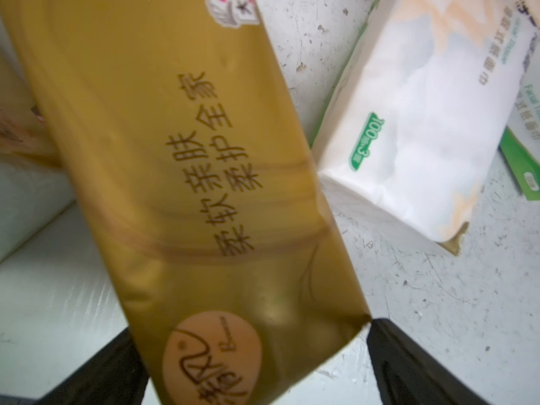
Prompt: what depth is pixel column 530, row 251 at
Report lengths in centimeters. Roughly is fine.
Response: 19

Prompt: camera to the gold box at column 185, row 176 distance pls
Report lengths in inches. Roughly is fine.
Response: 3

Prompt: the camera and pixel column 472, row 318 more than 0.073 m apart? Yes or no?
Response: Yes

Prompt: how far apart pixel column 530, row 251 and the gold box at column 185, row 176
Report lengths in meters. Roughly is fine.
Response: 0.27

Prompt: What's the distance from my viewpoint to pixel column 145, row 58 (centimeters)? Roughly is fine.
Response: 7

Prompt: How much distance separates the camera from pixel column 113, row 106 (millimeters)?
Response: 69

